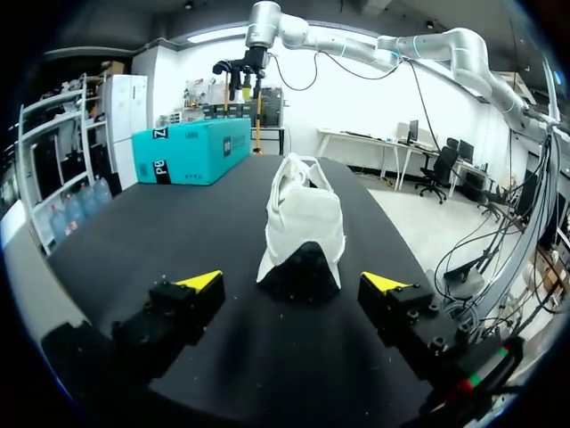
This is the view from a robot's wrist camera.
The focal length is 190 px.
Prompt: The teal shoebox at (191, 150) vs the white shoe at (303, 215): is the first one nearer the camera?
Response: no

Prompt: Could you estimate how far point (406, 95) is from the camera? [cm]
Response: 243 cm

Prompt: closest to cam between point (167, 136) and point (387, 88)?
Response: point (167, 136)

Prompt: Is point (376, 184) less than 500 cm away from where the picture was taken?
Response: yes

